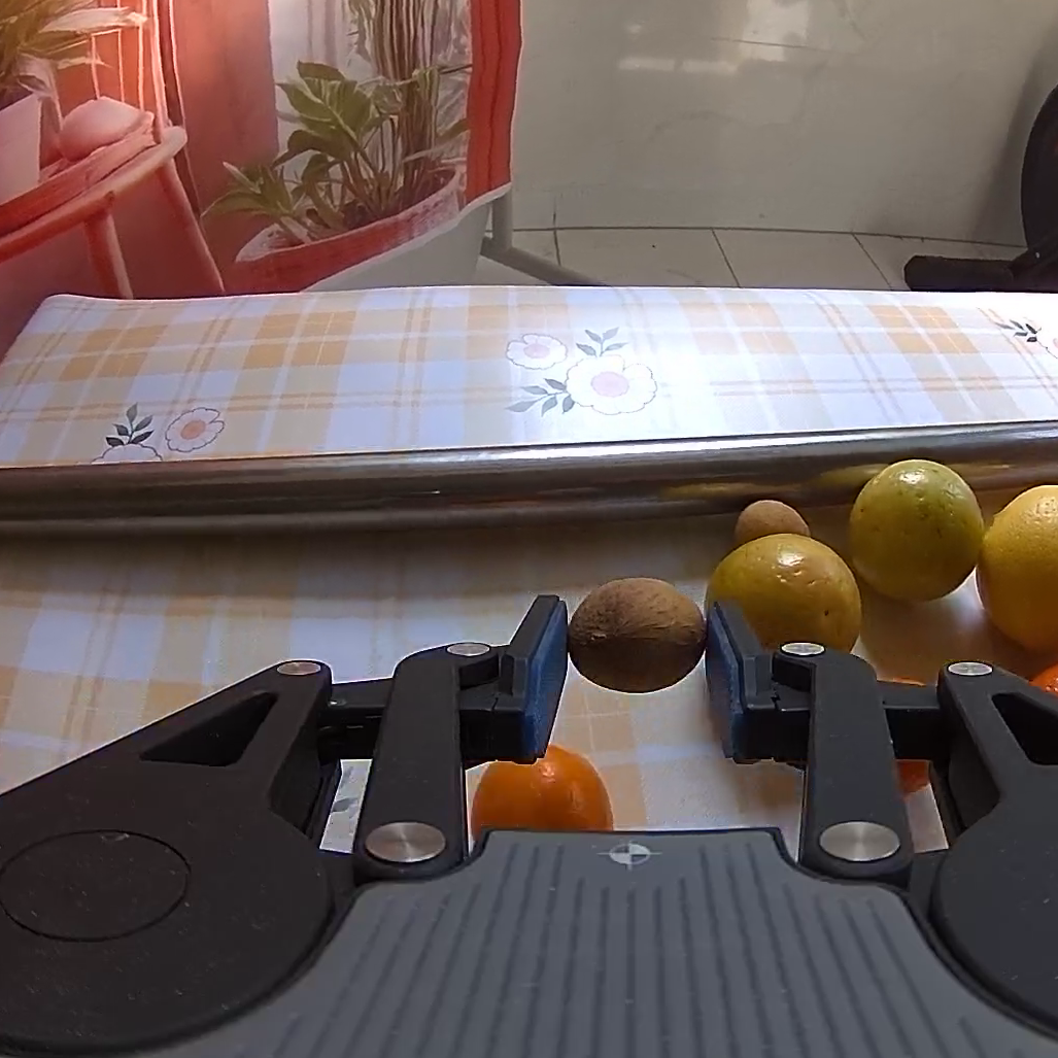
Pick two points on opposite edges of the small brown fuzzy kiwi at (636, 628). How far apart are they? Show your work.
Real size ≈ 2.3 cm
Edges: (636, 578), (636, 693)
Size in pixels = 693 − 578 = 115 px
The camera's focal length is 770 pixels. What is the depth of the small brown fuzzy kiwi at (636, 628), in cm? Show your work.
Depth = focal length × real size ÷ size in pixels = 770 × 2.3 ÷ 115 = 15.4 cm
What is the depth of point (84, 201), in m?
0.558
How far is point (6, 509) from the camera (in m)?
0.219
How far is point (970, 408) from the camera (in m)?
0.338
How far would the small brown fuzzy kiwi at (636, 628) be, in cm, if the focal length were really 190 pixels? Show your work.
Depth = focal length × real size ÷ size in pixels = 190 × 2.3 ÷ 115 = 3.8 cm
